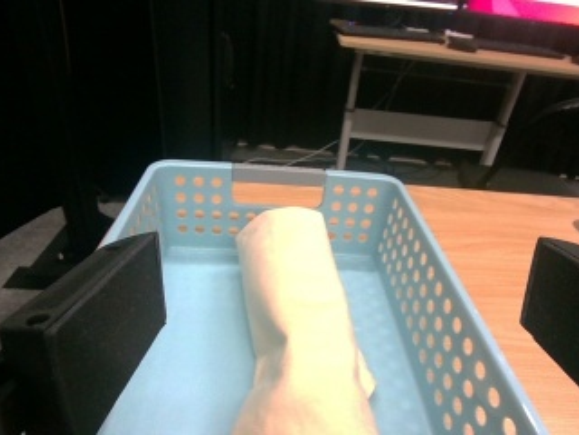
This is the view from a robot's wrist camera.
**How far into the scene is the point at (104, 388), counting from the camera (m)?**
0.07 m

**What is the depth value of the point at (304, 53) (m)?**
2.00 m

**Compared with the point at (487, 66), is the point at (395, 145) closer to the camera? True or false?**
false

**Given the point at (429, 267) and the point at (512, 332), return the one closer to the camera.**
the point at (429, 267)

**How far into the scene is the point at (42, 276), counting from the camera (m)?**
1.30 m

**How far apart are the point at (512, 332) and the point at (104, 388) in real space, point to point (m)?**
0.33 m

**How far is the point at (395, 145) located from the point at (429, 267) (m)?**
2.12 m

